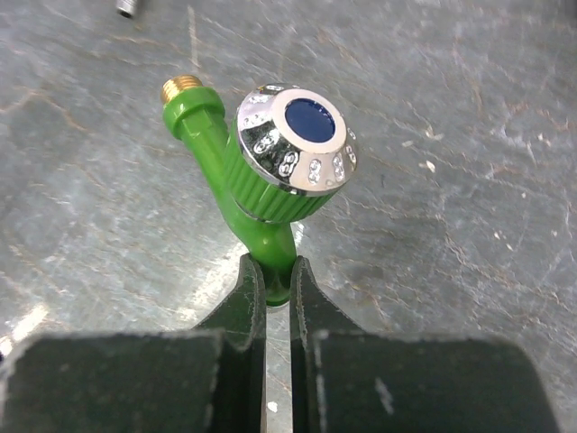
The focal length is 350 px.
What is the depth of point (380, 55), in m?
0.273
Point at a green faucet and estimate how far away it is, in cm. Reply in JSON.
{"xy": [287, 153], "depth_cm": 9.1}
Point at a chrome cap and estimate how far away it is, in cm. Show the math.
Position in the image: (295, 137)
Edge pixels: (250, 94), (341, 185)
Size in the image = √((341 - 250)² + (185 - 94)²) = 129 px
Real size ≈ 3.6 cm
Depth = focal length × real size / size in the image = 350 × 3.6 / 129 = 9.8 cm
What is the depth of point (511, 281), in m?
0.229
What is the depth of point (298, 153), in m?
0.091
